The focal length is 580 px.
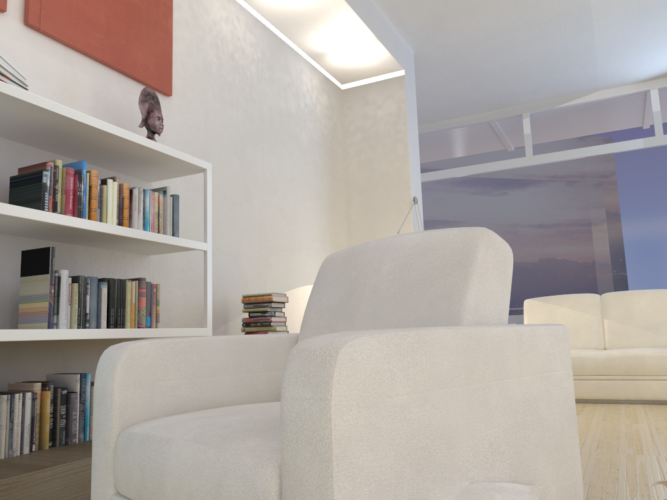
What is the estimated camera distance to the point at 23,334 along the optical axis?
85.0 inches

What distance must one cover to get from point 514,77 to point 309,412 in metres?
6.90

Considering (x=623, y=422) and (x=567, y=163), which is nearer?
(x=623, y=422)

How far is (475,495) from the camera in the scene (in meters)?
1.04

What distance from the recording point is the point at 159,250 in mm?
3226

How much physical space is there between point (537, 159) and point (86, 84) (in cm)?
615

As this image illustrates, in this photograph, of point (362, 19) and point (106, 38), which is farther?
point (362, 19)

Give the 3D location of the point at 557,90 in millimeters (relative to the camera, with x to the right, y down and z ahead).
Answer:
(2879, -2052, 7411)

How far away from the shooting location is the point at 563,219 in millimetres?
13504

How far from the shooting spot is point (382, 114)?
5973mm

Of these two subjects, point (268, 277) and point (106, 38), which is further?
point (268, 277)

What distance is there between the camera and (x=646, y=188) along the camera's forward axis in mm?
7133

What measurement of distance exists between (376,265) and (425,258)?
6.8 inches

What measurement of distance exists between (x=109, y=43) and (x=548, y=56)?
5004 millimetres

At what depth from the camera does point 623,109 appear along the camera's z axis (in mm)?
7905

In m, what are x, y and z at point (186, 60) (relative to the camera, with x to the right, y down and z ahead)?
(-0.99, -1.28, 3.90)

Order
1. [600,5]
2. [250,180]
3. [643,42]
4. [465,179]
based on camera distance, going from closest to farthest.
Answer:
[250,180], [600,5], [643,42], [465,179]

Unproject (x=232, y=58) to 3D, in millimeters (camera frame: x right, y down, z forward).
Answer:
(-770, -1457, 4389)

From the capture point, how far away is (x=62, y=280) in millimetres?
2394

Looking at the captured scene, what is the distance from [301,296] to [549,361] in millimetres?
3728

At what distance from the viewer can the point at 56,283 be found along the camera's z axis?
2382 mm

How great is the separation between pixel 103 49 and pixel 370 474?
9.94 ft

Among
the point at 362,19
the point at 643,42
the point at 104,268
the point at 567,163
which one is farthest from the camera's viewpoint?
the point at 567,163
